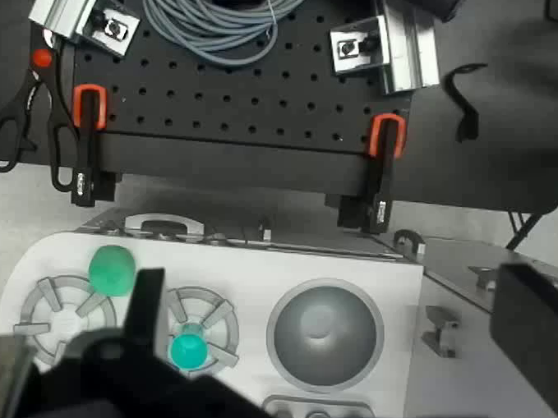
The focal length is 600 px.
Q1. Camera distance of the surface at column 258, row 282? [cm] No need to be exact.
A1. 85 centimeters

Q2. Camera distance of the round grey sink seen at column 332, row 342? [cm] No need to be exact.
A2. 87 centimeters

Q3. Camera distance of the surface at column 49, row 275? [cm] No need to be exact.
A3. 82 centimeters

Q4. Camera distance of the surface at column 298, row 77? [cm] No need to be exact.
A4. 81 centimeters

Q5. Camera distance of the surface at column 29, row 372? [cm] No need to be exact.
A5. 11 centimeters

